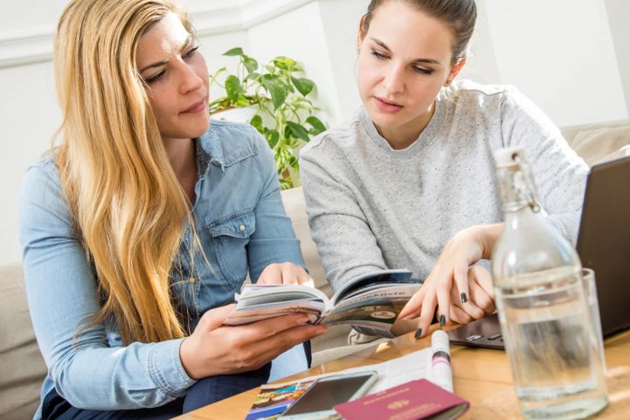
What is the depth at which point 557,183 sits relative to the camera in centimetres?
157

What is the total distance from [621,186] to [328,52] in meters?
2.16

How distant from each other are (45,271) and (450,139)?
83 centimetres

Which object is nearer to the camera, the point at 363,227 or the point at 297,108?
the point at 363,227

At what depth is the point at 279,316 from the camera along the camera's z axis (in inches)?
47.3

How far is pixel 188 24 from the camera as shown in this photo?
1638 mm

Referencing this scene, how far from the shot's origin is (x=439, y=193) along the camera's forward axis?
171cm

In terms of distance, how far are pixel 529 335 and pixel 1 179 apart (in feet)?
8.32

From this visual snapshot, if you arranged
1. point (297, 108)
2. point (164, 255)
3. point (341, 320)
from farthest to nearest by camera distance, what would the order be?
point (297, 108) → point (164, 255) → point (341, 320)

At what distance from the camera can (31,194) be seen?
4.85ft

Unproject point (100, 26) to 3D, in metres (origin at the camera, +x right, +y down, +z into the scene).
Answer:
(-0.38, -0.32, 1.48)

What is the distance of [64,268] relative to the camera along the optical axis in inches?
55.8

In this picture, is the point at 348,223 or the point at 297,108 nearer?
the point at 348,223

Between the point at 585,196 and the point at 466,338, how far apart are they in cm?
32

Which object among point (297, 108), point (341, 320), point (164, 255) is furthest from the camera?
point (297, 108)

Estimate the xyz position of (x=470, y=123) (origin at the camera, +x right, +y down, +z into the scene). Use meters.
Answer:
(0.32, -0.18, 1.74)

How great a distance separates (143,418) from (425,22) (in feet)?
2.92

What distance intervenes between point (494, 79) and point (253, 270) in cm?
164

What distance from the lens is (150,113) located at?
150cm

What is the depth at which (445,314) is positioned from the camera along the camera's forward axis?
116 centimetres

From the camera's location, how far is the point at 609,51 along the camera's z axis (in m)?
2.48

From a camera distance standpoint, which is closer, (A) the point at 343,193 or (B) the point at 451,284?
(B) the point at 451,284

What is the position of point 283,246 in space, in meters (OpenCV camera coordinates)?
(-0.06, 0.07, 1.69)
